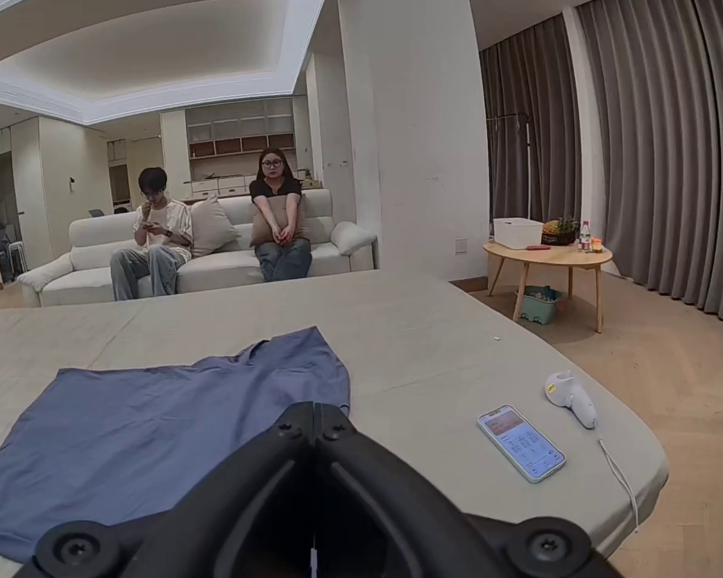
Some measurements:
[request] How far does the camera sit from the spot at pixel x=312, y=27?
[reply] 266.7cm
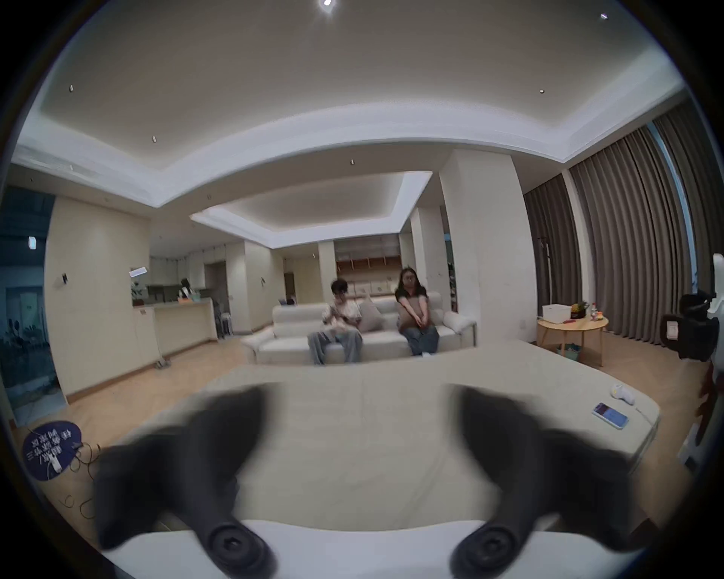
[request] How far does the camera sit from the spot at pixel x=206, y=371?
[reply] 227.4cm
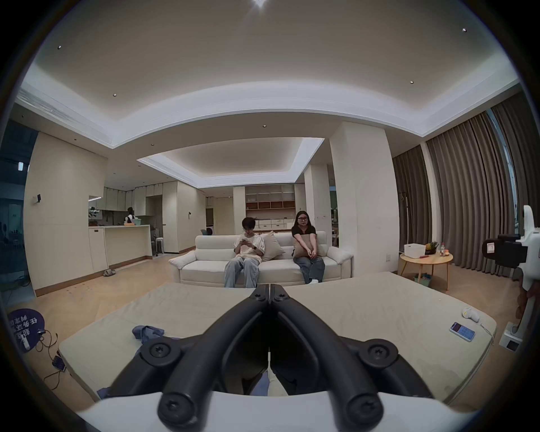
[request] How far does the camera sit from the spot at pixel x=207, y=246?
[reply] 264.5cm
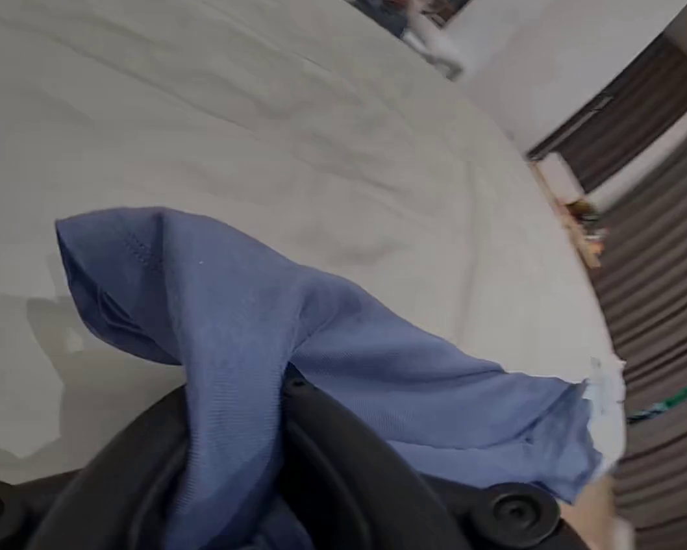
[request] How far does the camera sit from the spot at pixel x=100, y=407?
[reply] 14.5cm
